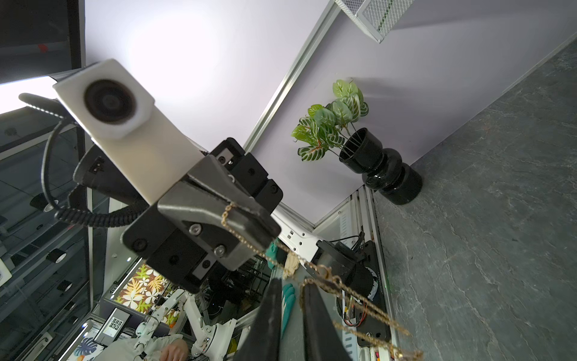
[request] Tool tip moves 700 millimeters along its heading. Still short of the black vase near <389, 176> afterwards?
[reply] no
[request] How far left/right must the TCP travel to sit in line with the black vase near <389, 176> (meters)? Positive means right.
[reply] 0.218
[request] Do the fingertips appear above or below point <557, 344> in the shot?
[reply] above
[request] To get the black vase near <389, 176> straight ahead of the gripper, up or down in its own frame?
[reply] down
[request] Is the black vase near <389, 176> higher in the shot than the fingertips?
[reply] yes
